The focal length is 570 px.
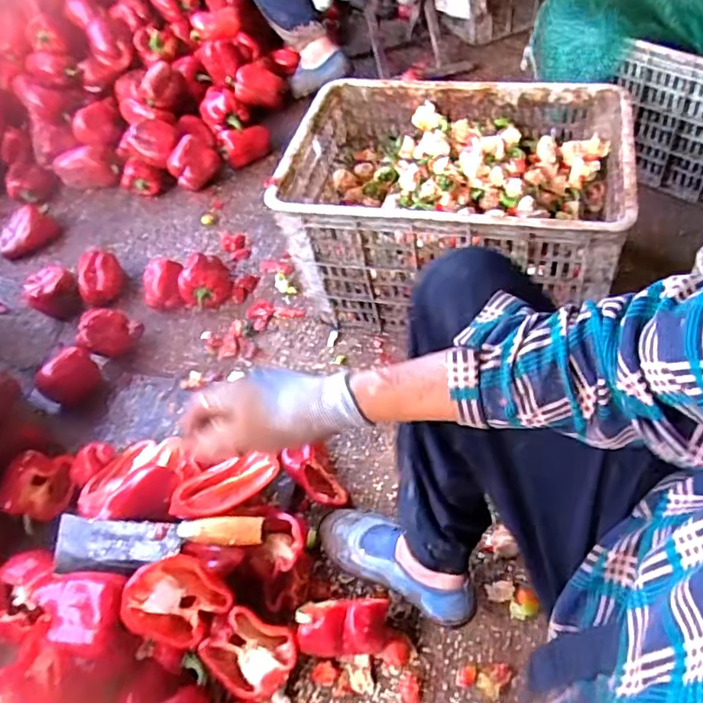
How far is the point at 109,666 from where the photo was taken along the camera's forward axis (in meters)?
0.689

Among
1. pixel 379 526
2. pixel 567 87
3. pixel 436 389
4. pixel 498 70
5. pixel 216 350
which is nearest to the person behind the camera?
pixel 436 389

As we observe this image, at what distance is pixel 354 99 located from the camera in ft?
3.407

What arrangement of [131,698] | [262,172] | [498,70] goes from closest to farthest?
[131,698] < [262,172] < [498,70]

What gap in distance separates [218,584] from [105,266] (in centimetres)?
73.8

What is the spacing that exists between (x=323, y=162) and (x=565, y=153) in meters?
0.430

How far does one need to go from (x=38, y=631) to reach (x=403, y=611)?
1.393 feet

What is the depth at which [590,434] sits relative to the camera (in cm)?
42.3

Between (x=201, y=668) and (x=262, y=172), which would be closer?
(x=201, y=668)

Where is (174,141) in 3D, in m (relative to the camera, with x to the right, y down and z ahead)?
(-0.394, -0.487, 1.363)

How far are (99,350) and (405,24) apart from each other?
136.2 centimetres

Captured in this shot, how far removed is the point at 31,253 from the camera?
1.356 m

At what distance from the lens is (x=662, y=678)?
29.9 cm

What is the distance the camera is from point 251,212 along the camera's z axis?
4.305ft

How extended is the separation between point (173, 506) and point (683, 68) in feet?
3.473

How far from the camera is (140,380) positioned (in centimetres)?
106.3

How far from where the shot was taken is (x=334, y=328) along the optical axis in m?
1.062

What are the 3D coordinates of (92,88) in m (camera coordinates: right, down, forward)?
(-0.656, -0.690, 1.562)

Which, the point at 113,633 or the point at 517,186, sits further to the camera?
the point at 517,186

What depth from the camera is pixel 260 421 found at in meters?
0.448

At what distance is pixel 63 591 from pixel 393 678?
0.399 metres

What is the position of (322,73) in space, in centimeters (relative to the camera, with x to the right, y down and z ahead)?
(-6.3, -71.8, 146.3)

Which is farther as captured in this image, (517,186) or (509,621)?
(517,186)
